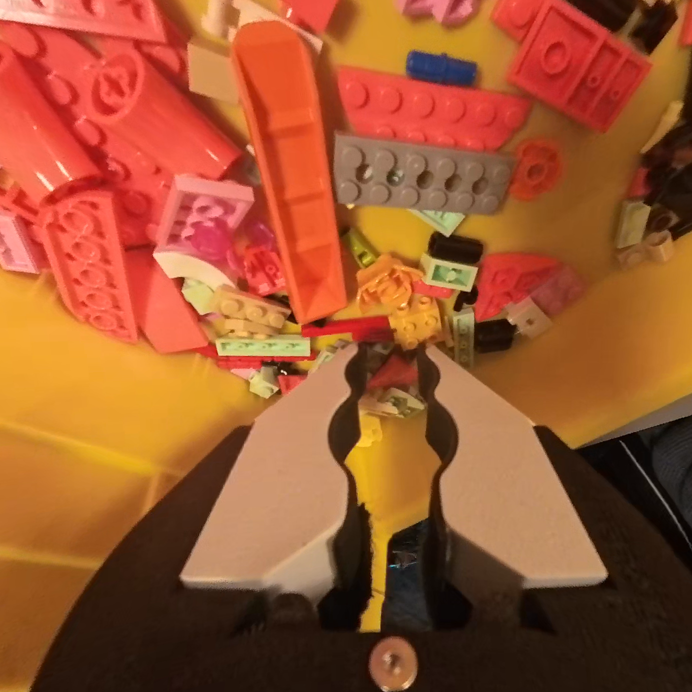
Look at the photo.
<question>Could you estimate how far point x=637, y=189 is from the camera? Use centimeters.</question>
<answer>11.7</answer>
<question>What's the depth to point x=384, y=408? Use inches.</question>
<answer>6.7</answer>
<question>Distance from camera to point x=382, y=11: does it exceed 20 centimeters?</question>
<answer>No.</answer>
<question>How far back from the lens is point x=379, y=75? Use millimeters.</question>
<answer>97</answer>
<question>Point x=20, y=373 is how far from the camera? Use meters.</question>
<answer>0.113</answer>
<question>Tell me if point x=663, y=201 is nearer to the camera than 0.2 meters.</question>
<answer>Yes.</answer>
